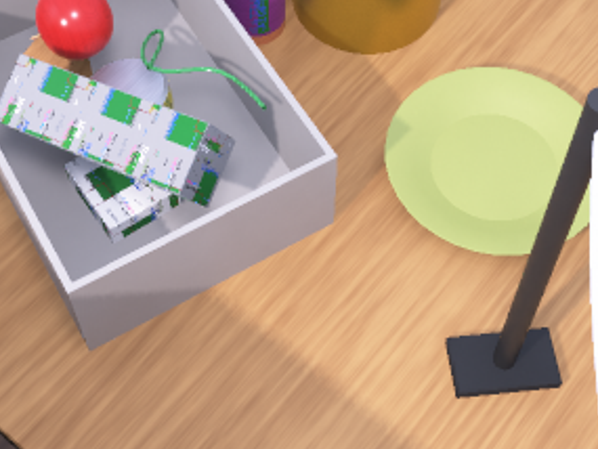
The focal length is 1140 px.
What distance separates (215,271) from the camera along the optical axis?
1.053m

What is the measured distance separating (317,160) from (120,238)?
0.219 metres

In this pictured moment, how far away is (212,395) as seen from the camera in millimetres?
1024

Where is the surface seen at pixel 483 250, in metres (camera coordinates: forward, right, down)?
(1.069, 0.172, 0.024)

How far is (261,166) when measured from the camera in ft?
3.727

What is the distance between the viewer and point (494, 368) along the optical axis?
1.021 metres

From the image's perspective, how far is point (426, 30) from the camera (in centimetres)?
122.2

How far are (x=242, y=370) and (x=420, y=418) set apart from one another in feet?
0.535

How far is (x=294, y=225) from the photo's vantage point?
106.7 cm

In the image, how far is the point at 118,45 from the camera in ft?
3.972

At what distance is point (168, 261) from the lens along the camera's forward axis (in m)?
0.989

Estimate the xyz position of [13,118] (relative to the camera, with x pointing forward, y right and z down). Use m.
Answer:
(1.035, -0.261, -0.097)

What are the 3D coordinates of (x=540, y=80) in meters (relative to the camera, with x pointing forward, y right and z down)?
(1.165, 0.248, -0.147)

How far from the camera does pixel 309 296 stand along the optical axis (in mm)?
1070
